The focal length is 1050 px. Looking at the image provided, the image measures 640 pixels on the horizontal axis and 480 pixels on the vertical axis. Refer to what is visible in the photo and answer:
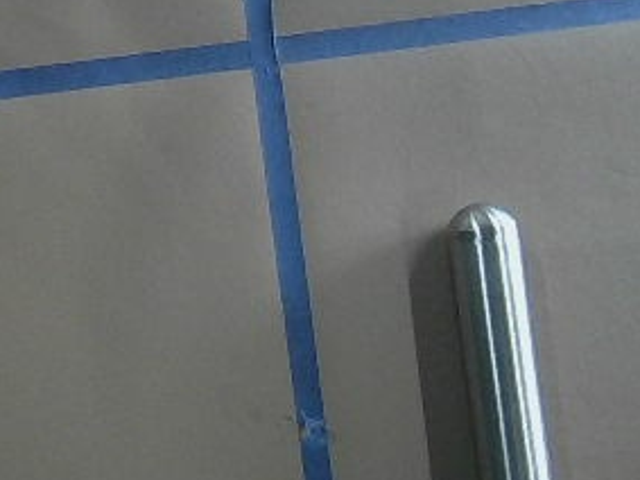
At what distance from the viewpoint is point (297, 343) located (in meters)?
0.372

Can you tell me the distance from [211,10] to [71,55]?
5.1 centimetres

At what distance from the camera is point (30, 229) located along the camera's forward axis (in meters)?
0.357

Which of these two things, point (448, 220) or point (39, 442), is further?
point (448, 220)

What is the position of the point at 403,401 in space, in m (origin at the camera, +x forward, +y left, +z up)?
(0.379, -0.029, -0.057)

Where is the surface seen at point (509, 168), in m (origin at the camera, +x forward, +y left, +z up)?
(0.385, -0.066, 0.025)

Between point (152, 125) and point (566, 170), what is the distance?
5.81 inches

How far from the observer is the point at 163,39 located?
36.4cm

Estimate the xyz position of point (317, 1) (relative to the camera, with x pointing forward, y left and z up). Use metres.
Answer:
(0.373, 0.001, 0.084)

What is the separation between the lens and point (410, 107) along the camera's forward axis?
379mm

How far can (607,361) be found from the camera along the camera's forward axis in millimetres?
391

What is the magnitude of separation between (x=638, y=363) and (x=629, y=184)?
0.064 m

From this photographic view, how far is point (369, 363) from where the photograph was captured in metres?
0.377

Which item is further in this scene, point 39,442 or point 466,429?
point 466,429

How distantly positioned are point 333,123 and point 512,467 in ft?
0.435

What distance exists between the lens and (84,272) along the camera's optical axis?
1.180 feet

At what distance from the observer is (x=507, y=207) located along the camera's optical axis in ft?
1.262

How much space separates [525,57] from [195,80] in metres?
0.117

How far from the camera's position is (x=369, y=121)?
0.376 m

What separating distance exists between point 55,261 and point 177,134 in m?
0.061
